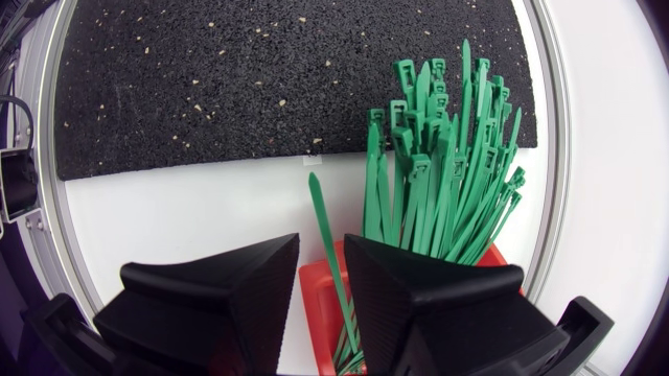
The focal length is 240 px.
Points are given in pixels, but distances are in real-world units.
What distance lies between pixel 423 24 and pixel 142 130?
10.31 inches

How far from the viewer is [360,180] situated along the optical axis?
0.645ft

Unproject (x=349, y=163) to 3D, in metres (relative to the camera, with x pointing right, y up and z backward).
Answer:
(0.020, 0.010, -0.193)

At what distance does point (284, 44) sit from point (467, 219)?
0.17m

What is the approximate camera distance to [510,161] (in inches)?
4.45

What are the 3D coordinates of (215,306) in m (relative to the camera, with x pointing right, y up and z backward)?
(-0.021, -0.025, -0.037)

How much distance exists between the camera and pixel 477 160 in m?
0.11

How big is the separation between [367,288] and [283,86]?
145 millimetres

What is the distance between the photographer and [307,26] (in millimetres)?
159

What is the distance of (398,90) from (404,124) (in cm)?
9.9

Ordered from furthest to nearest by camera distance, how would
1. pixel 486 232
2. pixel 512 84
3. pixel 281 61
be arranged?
pixel 512 84, pixel 281 61, pixel 486 232

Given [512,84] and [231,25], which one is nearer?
[231,25]

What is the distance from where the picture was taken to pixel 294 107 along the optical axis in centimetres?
16.7

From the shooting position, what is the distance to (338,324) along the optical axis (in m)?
0.20

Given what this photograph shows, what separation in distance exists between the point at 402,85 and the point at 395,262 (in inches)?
2.80

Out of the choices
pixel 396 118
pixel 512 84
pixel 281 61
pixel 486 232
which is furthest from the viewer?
pixel 512 84

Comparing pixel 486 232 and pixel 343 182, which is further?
pixel 343 182

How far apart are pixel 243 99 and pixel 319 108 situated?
57 mm

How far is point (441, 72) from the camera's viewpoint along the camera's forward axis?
104 millimetres

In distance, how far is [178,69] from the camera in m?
0.14

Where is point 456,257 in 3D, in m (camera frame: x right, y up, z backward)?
(0.093, -0.058, -0.143)

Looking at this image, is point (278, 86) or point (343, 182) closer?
point (278, 86)

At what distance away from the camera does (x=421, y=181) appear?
10.1cm
